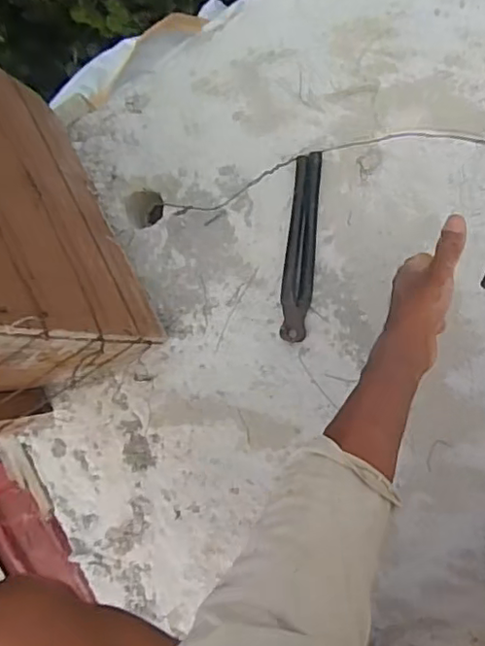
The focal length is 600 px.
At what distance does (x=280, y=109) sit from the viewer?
824 millimetres

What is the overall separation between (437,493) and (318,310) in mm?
282

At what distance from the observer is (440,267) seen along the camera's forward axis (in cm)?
50.4

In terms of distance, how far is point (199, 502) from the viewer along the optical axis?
32.35 inches

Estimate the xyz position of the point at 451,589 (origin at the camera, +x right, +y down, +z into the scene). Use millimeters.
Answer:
(266, 337, 726)

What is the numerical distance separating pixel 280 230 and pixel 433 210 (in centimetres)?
20.8

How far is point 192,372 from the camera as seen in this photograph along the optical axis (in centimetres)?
83.9

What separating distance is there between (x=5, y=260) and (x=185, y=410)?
34.0cm

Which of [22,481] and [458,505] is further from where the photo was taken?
[22,481]

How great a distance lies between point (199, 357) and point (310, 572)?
48.7 cm

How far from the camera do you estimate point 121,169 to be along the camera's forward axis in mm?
889

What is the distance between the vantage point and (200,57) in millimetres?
873

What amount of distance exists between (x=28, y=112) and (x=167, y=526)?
0.57 metres

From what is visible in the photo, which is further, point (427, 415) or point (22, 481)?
point (22, 481)

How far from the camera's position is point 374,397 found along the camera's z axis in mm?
460

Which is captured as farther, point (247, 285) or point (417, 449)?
point (247, 285)

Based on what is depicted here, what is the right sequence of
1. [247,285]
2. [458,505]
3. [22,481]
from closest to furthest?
1. [458,505]
2. [247,285]
3. [22,481]

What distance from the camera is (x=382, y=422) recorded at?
45.4 cm

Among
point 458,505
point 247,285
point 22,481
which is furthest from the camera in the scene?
point 22,481

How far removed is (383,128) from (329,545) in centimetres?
58.0

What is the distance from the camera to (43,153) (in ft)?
2.56

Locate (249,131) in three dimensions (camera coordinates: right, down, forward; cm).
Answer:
(1.5, -26.6, 83.8)

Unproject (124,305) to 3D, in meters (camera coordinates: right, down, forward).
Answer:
(-0.136, -0.021, 0.758)
